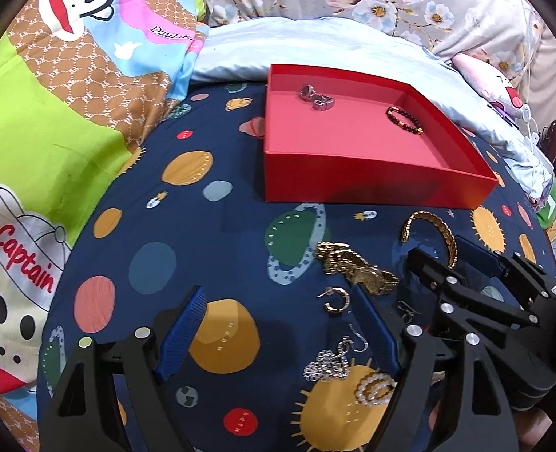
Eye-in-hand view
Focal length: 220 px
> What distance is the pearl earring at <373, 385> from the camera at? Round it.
About 10 centimeters
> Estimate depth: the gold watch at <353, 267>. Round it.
About 14 centimeters
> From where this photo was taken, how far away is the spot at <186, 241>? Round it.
About 16 centimeters
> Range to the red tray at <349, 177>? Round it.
About 15 centimeters
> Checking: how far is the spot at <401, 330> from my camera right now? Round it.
About 7 centimeters
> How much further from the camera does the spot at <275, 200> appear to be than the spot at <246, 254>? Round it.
About 2 centimeters
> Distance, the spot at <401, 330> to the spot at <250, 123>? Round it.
About 25 centimeters
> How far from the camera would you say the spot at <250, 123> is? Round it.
About 25 centimeters
